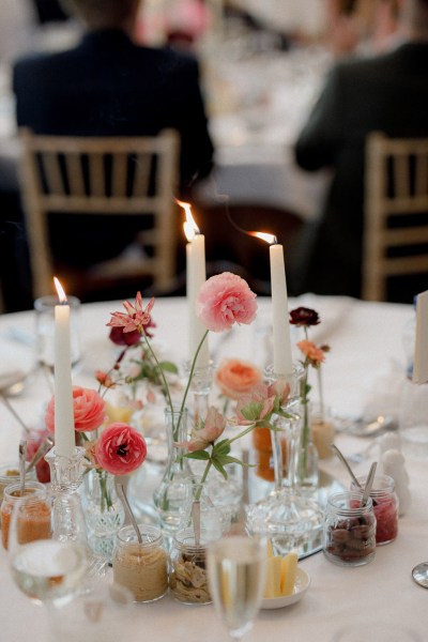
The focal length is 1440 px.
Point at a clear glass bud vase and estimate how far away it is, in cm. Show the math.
Location: (174, 475)
Opposite edges: (168, 541), (179, 409)
Size in the image = √((179 − 168)² + (541 − 409)²) = 132 px
True size ≈ 15.8 cm
Depth = focal length × true size ÷ size in the image = 1440 × 15.8 ÷ 132 = 172.4 cm
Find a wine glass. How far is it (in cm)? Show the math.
Location: (43, 554)
Opposite edges: (19, 498), (63, 604)
Size in the image = √((63 − 19)² + (604 − 498)²) = 115 px
True size ≈ 11.2 cm
Depth = focal length × true size ÷ size in the image = 1440 × 11.2 ÷ 115 = 140.2 cm
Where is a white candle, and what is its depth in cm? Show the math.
Location: (63, 380)
Opposite edges: (57, 279), (67, 457)
Size in the image = √((67 − 57)² + (457 − 279)²) = 178 px
True size ≈ 19.4 cm
Depth = focal length × true size ÷ size in the image = 1440 × 19.4 ÷ 178 = 156.9 cm
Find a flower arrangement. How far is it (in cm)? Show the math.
Location: (307, 361)
Opposite edges: (305, 474), (307, 309)
Size in the image = √((307 − 305)² + (474 − 309)²) = 165 px
True size ≈ 20.3 cm
Depth = focal length × true size ÷ size in the image = 1440 × 20.3 ÷ 165 = 177.2 cm
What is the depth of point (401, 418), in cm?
198.0
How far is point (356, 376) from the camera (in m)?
2.24
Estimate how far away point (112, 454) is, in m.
1.56
